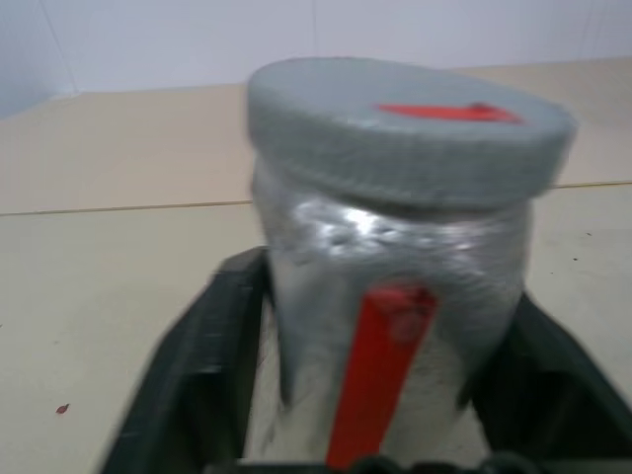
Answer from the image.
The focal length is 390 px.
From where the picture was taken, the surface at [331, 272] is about 2 inches away.
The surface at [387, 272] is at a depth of 2 inches.
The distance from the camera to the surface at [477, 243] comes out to 2 inches.
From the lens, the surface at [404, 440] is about 3 inches away.
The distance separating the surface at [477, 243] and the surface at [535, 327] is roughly 1 inch.
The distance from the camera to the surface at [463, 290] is 2 inches.
